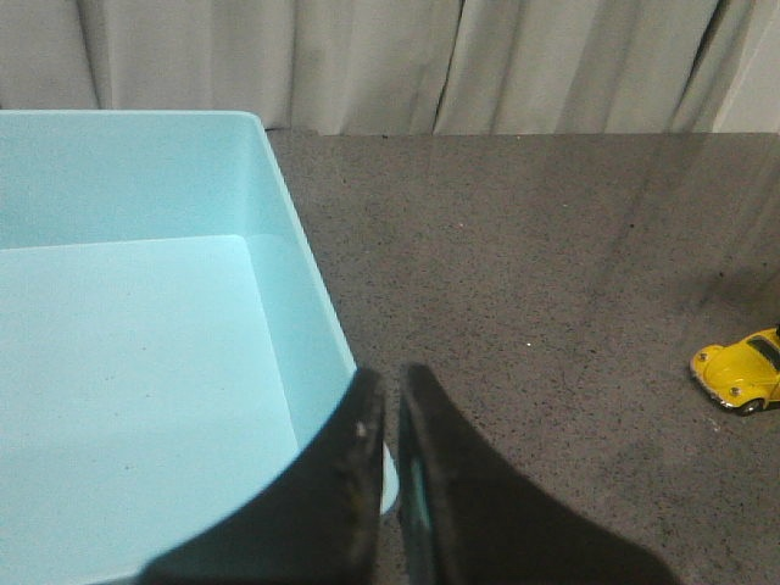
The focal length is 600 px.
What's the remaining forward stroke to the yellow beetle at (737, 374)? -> 25.2 cm
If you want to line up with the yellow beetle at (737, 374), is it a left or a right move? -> Right
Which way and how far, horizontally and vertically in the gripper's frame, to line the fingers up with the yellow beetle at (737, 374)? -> Right: 23.5 cm / down: 13.6 cm
